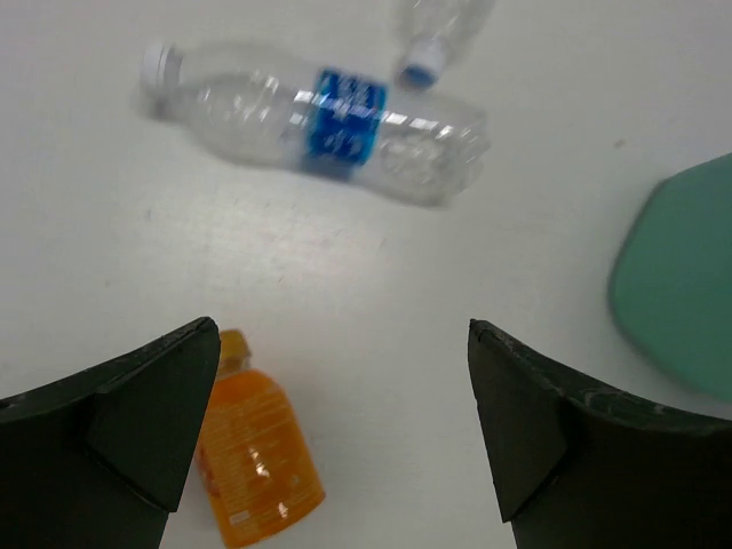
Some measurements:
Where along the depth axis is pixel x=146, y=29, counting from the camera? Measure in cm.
30.6
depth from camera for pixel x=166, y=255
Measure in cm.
30.0
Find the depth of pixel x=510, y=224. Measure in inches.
14.7
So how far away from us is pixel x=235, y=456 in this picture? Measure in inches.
9.6
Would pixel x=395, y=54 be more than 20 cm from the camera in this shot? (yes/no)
yes
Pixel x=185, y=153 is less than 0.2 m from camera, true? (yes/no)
no
